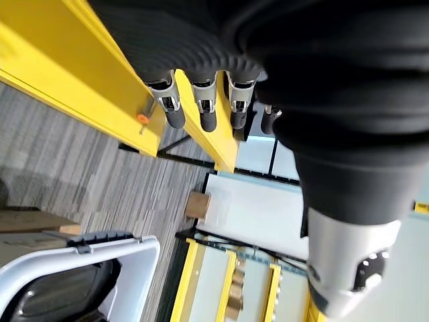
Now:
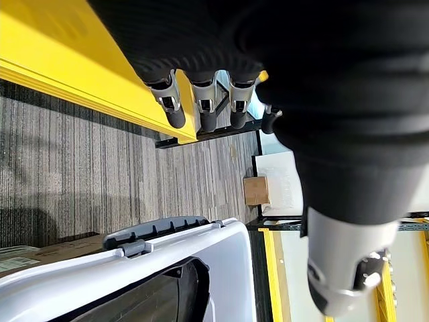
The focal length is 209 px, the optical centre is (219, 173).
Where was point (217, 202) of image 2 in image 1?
[157, 206]
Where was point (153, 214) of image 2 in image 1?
[93, 204]
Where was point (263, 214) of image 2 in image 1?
[197, 227]
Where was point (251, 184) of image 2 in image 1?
[195, 199]
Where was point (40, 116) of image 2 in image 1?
[29, 104]
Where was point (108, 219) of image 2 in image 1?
[52, 199]
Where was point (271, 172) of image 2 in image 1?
[217, 193]
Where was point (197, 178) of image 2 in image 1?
[147, 182]
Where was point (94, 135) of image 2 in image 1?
[68, 128]
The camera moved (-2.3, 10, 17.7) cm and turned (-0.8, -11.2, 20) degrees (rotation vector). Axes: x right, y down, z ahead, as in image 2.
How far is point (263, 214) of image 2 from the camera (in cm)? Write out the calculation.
Same point in image 1: (197, 227)
Lens distortion: small
Corrected for the turn = (197, 227) rotated by (0.8, 11.2, -20) degrees = (257, 222)
Shift in y = 222 - 214 = 8 px, too small to triangulate
Depth ≈ 167.7 cm
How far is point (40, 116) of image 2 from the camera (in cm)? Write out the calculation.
Same point in image 1: (29, 104)
Lens distortion: small
Corrected for the turn = (29, 104) rotated by (0.8, 11.2, -20) degrees = (82, 164)
Shift in y = 164 - 116 = 48 px
Pixels from centre = 164 - 173 = -9 px
Depth = (focal length · move down - pixels from centre · move ahead) / shift = (209 · 10 - (-9) · 17.7) / 48 = (2090 - (-159.3)) / 48 = 2249.3 / 48 = 46.9 cm
